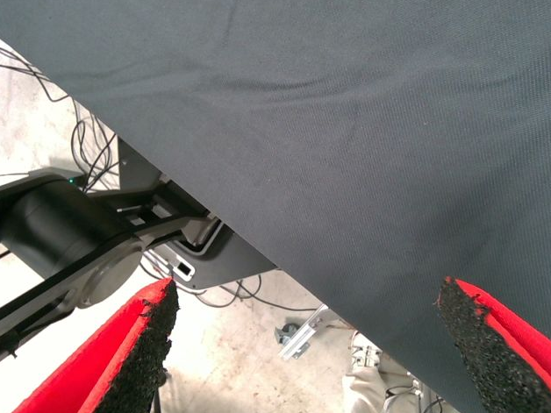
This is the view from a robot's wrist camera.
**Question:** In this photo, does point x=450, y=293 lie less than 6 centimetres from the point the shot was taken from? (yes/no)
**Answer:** No

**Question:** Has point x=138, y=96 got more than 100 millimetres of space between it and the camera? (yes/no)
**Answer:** Yes

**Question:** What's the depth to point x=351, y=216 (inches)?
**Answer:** The camera is 6.9 inches from point x=351, y=216.

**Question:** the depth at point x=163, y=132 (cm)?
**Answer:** Depth: 19.6 centimetres.

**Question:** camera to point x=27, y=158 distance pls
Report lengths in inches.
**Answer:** It's roughly 65.6 inches from the lens.

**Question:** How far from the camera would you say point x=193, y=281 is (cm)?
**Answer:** Its depth is about 101.0 centimetres.

